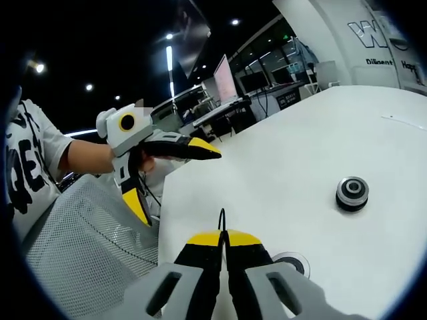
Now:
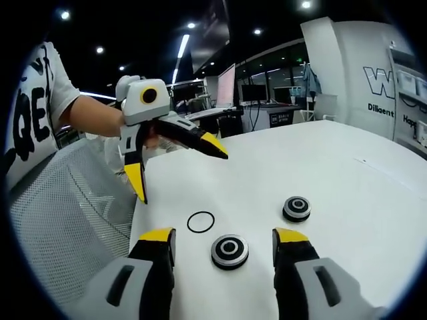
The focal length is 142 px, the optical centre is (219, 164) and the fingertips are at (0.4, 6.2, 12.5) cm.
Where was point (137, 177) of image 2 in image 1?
[136, 203]
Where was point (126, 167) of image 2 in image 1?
[124, 195]
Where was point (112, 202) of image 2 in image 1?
[131, 233]
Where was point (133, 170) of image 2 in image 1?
[131, 197]
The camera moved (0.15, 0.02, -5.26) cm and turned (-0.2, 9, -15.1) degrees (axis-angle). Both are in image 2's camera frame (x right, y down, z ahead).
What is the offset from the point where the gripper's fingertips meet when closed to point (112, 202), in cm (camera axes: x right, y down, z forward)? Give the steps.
Match in image 1: (131, 233)
Lens distortion: significant, but it mostly cancels in the depth
With the camera's turn undone = (131, 233) rotated by (0.2, -9, 15.1) degrees = (79, 210)
Parallax in x = 79 − 112 = -33 px
Pixels from centre = 79 − 219 = -140 px
Depth = (focal length × move right − pixels from centre × move ahead) / parallax = (142 × 0.15 − (-140) × (-5.26)) / (-33) = (21.3 − 736.4) / (-33) = -715.1 / (-33) = 21.7 cm
Right of the camera ≈ -21.4 cm
Down from the camera ≈ 7.7 cm
From the fingertips = (right, down, depth) − fingertips = (-21.4, 7.7, 21.7) − (0.4, 6.2, 12.5) = (-21.8, 1.5, 9.2) cm
Between the fingers? no
